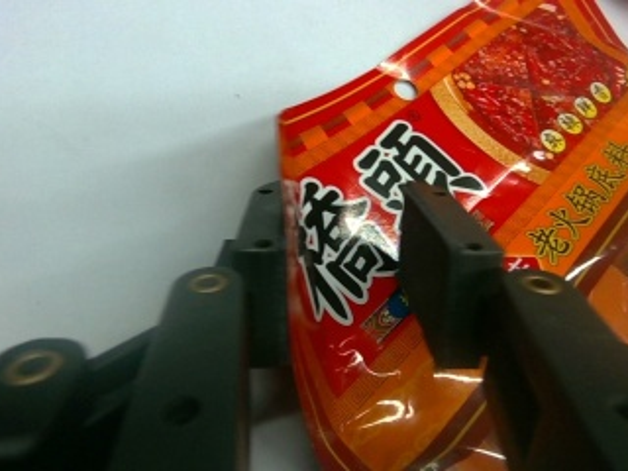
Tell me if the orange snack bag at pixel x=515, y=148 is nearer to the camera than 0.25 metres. Yes
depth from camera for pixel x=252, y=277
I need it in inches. 3.0 inches.
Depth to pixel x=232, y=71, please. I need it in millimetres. It's roughly 119 millimetres from the lens.
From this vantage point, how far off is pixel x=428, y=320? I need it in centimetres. 8.3 centimetres or so.
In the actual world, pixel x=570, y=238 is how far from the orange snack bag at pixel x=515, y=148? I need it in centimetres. ~3.2 centimetres
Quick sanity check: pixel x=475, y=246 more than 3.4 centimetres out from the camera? Yes
